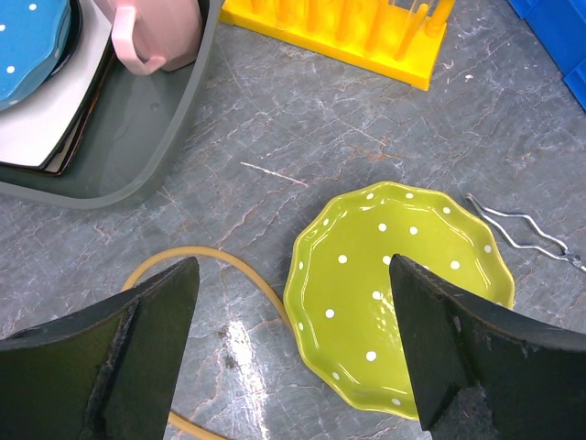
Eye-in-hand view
What depth would a depth sensor at the camera report for point (152, 381)? (in millimetres) No need to be exact. Reply in plain English.
The distance between the camera and point (152, 381) comes out to 102 mm.

Guess how far point (140, 36) is from the lens. (in millimetres) No need to be exact. Reply in plain English.
Point (140, 36) has a depth from the camera of 297 mm.

Could you work out the distance between point (491, 178) and point (140, 36)? (in millimetres) No need to be exact. Reply in plain English.
The real-world distance between point (491, 178) and point (140, 36) is approximately 345 mm.

does point (536, 408) sit closer to the lens than point (154, 114) does
Yes or no?
Yes.

Measure the straight-line distance from point (481, 313) to point (536, 408). (in millimetres) No need to be exact. Reply in plain English.
The distance separating point (481, 313) and point (536, 408) is roughly 27 mm.

distance camera point (491, 178)
(in millimetres) No need to be exact. Reply in plain English.
From where the picture was taken, point (491, 178) is about 351 mm away.

Estimate the distance between the camera and point (481, 313). (in millimetres) No need to be exact. Reply in plain English.
Point (481, 313) appears at a camera distance of 86 mm.

How far is point (567, 282) from where the picture was taken? (in millimetres) No need to be exact. Reply in plain English.
Point (567, 282) lies at roughly 328 mm from the camera.

